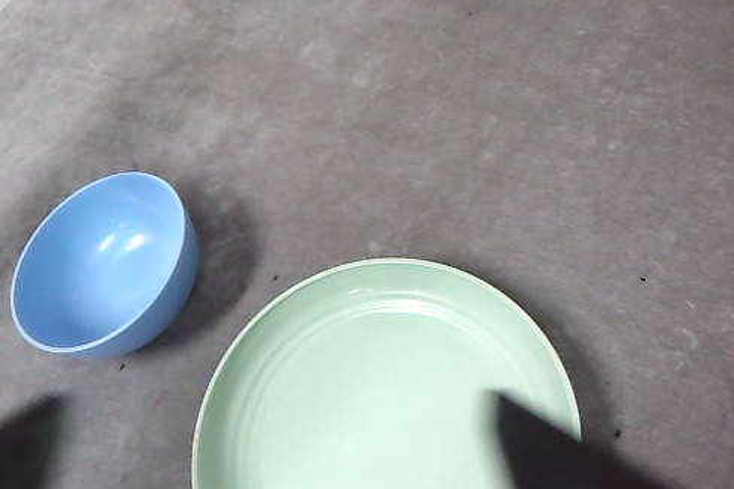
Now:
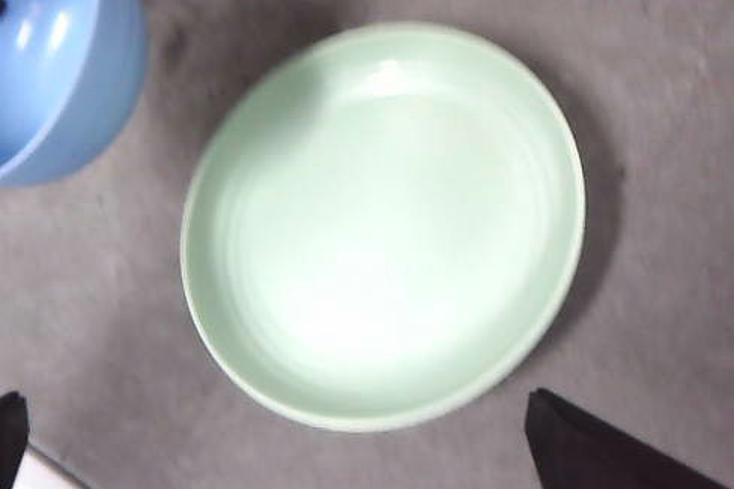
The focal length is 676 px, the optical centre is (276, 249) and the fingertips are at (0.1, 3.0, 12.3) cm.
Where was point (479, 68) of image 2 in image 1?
[487, 308]
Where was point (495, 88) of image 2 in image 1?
[501, 328]
